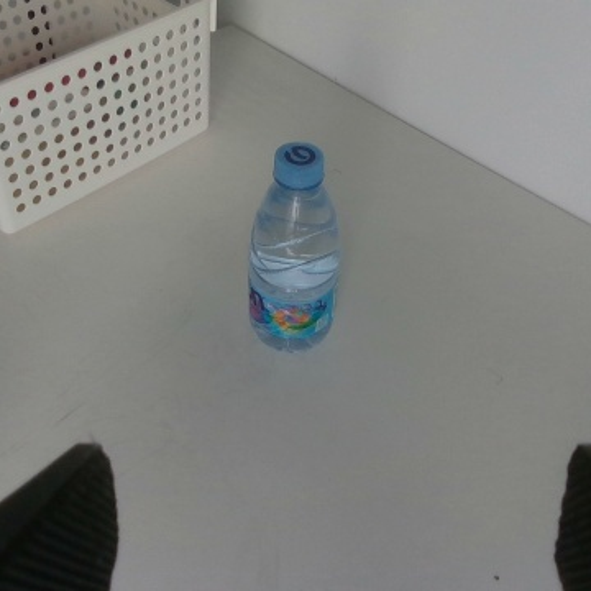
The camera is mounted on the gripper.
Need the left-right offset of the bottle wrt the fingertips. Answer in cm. Left: 1.2 centimetres.
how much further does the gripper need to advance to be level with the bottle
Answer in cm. Around 35.8 centimetres.
